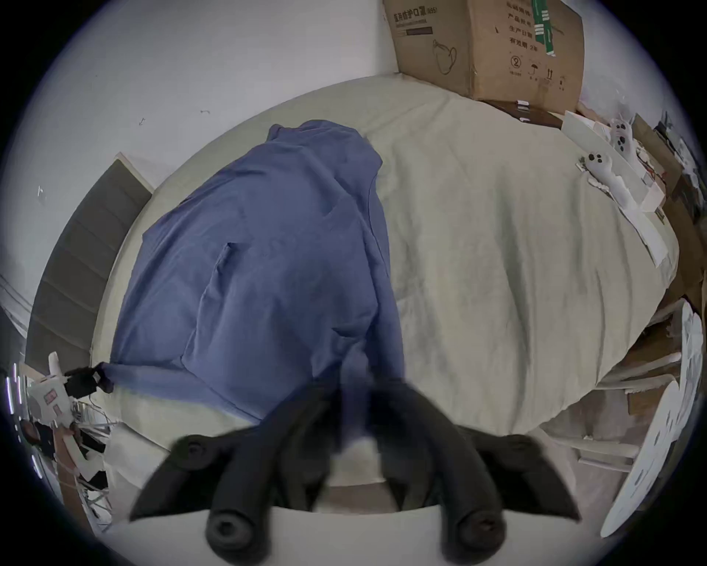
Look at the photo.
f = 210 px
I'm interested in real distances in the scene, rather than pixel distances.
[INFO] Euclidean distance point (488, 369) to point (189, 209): 55.1 centimeters
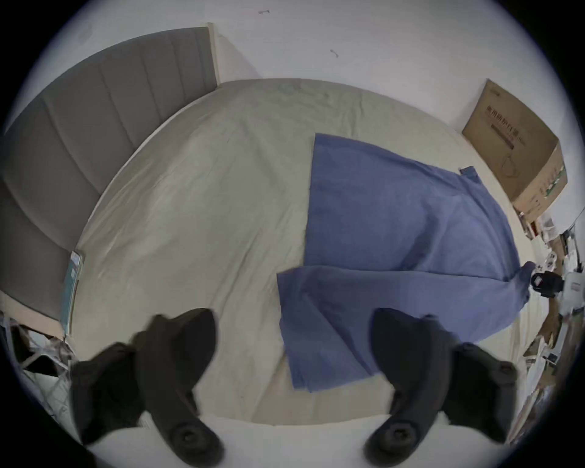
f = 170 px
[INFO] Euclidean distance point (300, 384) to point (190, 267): 17.3 centimeters
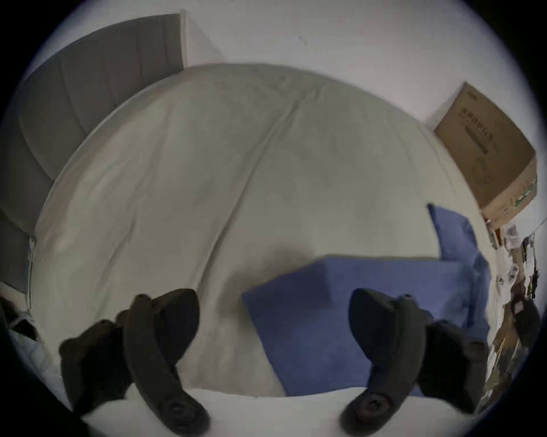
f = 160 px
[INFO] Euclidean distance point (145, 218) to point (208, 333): 12.5 centimeters
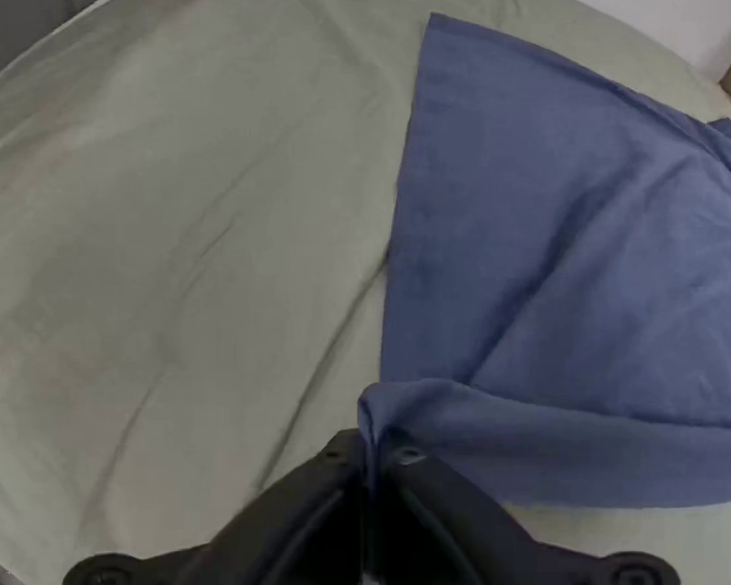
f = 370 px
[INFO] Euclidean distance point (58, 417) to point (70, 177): 14.7 centimeters
